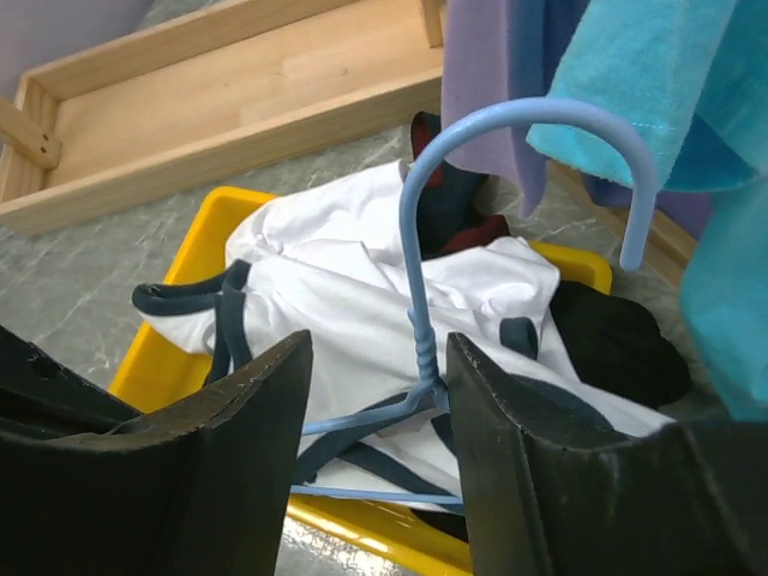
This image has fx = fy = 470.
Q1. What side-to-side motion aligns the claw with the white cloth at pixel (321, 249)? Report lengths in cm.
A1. 4.7 left

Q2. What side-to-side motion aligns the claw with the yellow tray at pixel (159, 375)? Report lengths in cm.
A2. 21.0 left

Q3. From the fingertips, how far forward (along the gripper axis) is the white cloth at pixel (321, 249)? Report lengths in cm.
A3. 15.4

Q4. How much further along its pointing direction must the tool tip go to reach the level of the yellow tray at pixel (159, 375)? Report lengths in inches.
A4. 5.1

